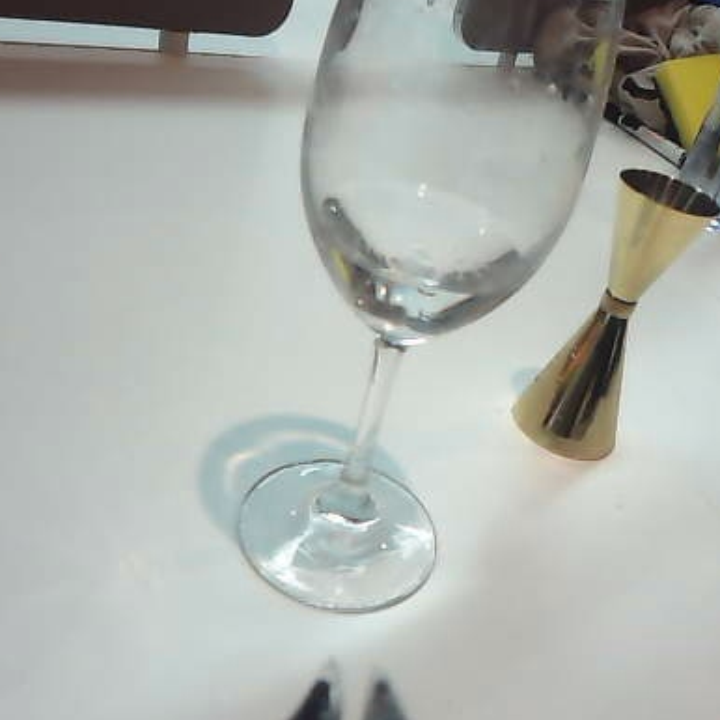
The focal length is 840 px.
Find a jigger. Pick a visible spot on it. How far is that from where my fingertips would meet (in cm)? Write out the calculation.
Where the fingertips would meet: at (350, 712), depth ~ 9.5 cm
Jigger: at (564, 409), depth ~ 38.5 cm
Ahead = object depth - fingertip depth = 38.5 - 9.5 = 29.0 cm
Right of the fingertips ~ 6.9 cm
Down from the fingertips ~ -2.2 cm
Total distance = sqrt(ahead**2 + right**2 + down**2) = sqrt(29.0**2 + 6.9**2 + (-2.2)**2) = 29.9 cm
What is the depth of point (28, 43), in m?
0.643
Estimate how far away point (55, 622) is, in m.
0.255
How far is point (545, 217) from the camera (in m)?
0.220
